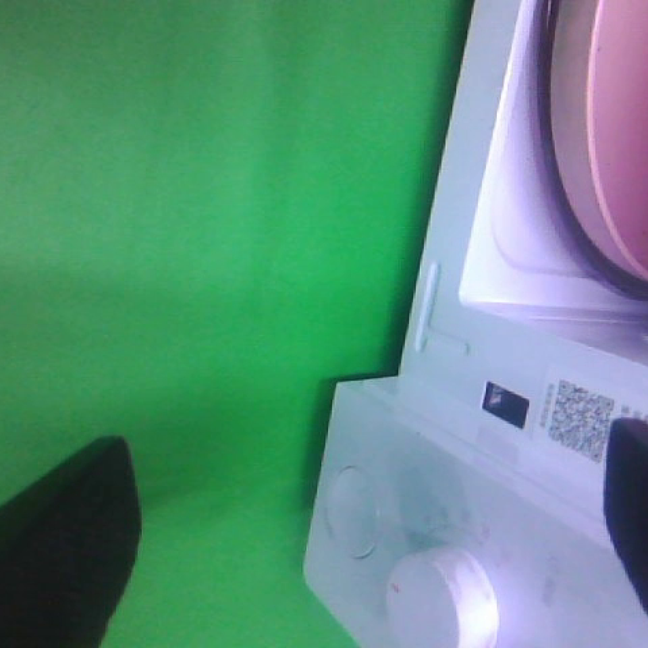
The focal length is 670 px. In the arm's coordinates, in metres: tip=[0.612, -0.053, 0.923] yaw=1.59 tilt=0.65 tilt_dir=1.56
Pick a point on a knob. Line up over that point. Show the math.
Knob: pixel (442, 594)
Where the gripper would land: (84, 258)
Error right in the image ≈ 0.060 m
Error up in the image ≈ -0.092 m
Image right, in the arm's axes = (cos(yaw), sin(yaw)) = (cos(1.59), sin(1.59)) = (-0.019, 1.000)
Image up, in the arm's axes = (-sin(yaw), cos(yaw)) = (-1.000, -0.019)
Move = error right × image right + error up × image up = 0.060 × (-0.019, 1.000) + (-0.092) × (-1.000, -0.019) = (0.091, 0.062) m
Target = tip + move = (0.612, -0.053) + (0.091, 0.062) = (0.703, 0.009) m
Distance to move = √(0.091² + 0.062²) = 0.110 m
Lined up to begin with (within 0.02 m)? 0.110 ≥ 0.02, so no
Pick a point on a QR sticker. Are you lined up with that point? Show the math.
QR sticker: pixel (585, 420)
Where the gripper would land: (84, 258)
Error right in the image ≈ 0.093 m
Error up in the image ≈ -0.031 m
Image right, in the arm's axes = (cos(yaw), sin(yaw)) = (cos(1.59), sin(1.59)) = (-0.019, 1.000)
Image up, in the arm's axes = (-sin(yaw), cos(yaw)) = (-1.000, -0.019)
Move = error right × image right + error up × image up = 0.093 × (-0.019, 1.000) + (-0.031) × (-1.000, -0.019) = (0.029, 0.094) m
Target = tip + move = (0.612, -0.053) + (0.029, 0.094) = (0.641, 0.041) m
Distance to move = √(0.029² + 0.094²) = 0.098 m
Lined up (within 0.02 m)? 0.098 ≥ 0.02, so no
